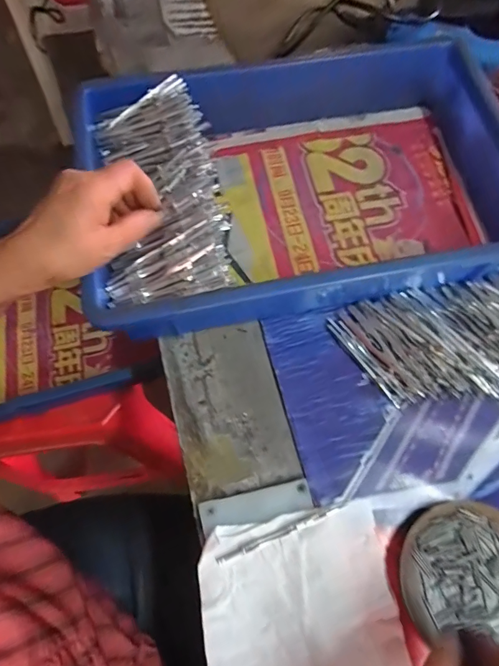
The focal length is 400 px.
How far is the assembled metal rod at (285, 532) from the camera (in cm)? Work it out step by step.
Opposite edges: (216, 561), (342, 504)
Physical size ≈ 11.2 cm
Apparent size = √((342 - 216)² + (561 - 504)²) = 138 px
Distance from the camera = focal length · physical size / apparent size = 400 · 11.2 / 138 = 32.5 cm
